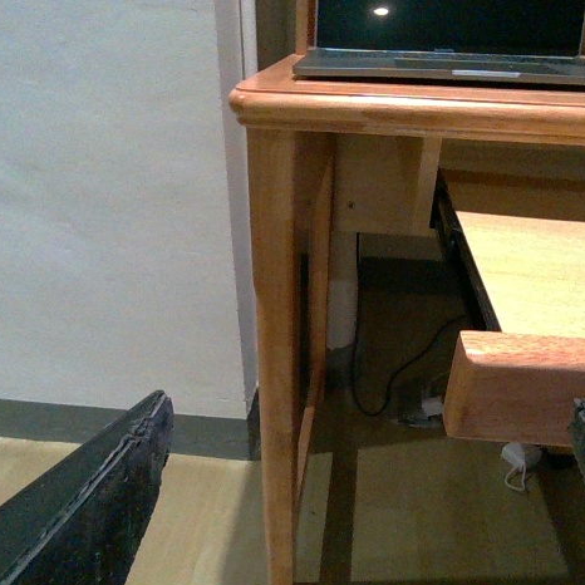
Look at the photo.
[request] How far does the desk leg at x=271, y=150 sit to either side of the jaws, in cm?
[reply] left by 4.8 cm
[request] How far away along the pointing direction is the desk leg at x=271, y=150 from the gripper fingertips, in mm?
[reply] 303 mm
